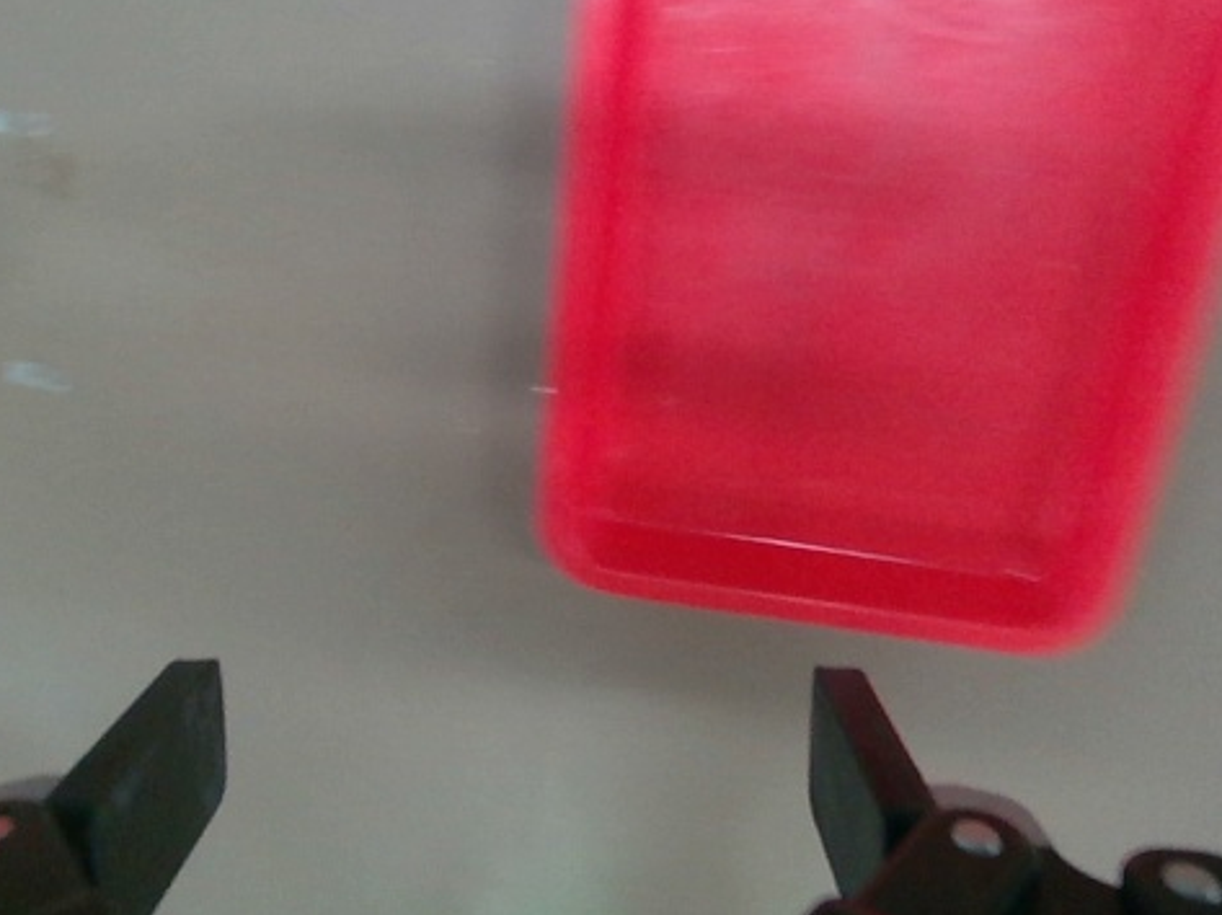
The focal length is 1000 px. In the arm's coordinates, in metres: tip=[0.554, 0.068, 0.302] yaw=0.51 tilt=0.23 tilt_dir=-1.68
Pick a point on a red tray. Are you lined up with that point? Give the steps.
Red tray: at (923, 115)
Spot straight below the gripper: (653, 255)
Offset right in the image ≈ 0.112 m
Offset up in the image ≈ 0.063 m
Image right, in the arm's axes = (cos(yaw), sin(yaw)) = (cos(0.51), sin(0.51)) = (0.873, 0.488)
Image up, in the arm's axes = (-sin(yaw), cos(yaw)) = (-0.488, 0.873)
Move = offset right × image right + offset up × image up = 0.112 × (0.873, 0.488) + 0.063 × (-0.488, 0.873) = (0.067, 0.110) m
New position = tip + move = (0.554, 0.068) + (0.067, 0.110) = (0.621, 0.178) m
Distance to move = √(0.067² + 0.110²) = 0.129 m
Lined up (within 0.02 m)? 0.129 ≥ 0.02, so no
